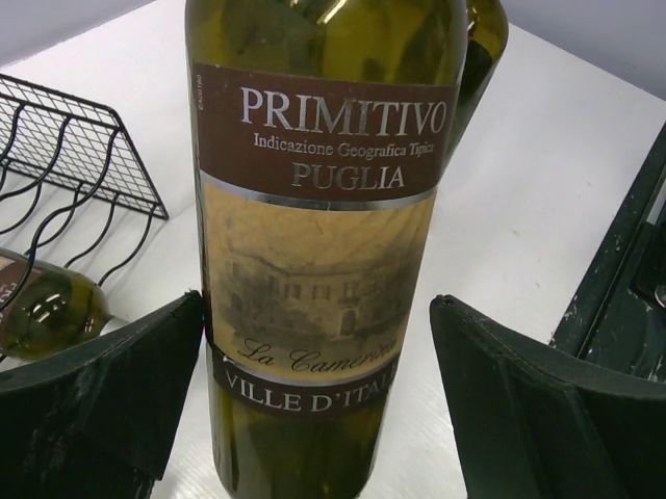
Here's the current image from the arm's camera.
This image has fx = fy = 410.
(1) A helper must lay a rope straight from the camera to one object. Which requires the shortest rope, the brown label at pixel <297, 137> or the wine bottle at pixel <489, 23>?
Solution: the brown label
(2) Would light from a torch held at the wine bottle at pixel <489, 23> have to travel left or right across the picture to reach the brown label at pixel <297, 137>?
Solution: left
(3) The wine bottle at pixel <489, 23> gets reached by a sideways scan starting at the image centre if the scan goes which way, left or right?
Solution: right
